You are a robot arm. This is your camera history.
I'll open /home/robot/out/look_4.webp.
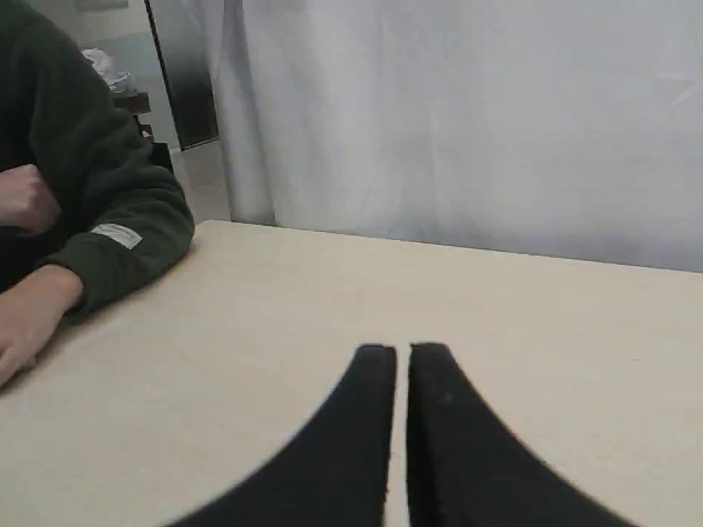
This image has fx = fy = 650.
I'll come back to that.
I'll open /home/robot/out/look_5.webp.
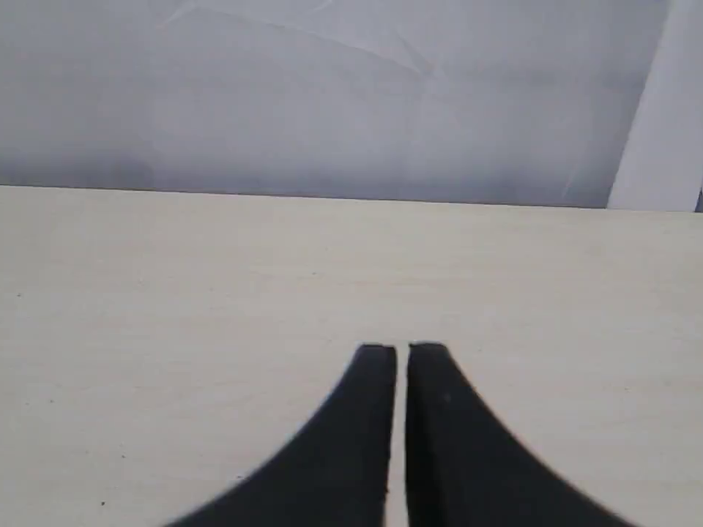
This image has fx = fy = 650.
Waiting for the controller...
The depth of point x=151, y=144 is 0.711 m.
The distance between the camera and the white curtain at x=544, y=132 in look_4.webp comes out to 0.708 m.
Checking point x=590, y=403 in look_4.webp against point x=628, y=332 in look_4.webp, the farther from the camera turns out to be point x=628, y=332 in look_4.webp.
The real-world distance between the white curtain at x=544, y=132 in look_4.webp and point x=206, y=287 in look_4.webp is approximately 0.436 m.
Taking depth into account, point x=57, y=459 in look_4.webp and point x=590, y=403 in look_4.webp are 0.404 m apart.
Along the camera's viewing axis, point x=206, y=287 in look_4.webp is 0.809 m out.
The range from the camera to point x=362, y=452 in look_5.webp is 0.079 m.
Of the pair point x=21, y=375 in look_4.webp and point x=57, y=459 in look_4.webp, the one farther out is point x=21, y=375 in look_4.webp.
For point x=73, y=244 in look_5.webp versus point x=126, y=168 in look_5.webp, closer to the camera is point x=73, y=244 in look_5.webp.
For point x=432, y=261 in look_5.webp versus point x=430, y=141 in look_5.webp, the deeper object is point x=430, y=141 in look_5.webp.
